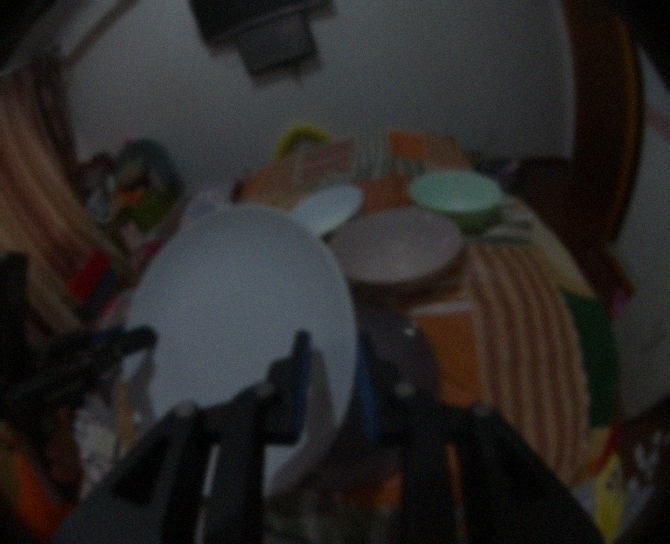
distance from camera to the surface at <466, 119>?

127.6 cm

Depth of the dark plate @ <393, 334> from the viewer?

23.1 cm

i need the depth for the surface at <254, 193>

77.7 cm

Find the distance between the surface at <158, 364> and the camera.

16.5 cm

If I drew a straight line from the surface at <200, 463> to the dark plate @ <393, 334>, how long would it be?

20.1 cm

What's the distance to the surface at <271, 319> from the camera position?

15.2 cm

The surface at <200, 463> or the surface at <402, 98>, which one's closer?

the surface at <200, 463>

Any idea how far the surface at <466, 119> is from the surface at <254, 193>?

145.4 cm

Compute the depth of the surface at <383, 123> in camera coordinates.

135.0 cm

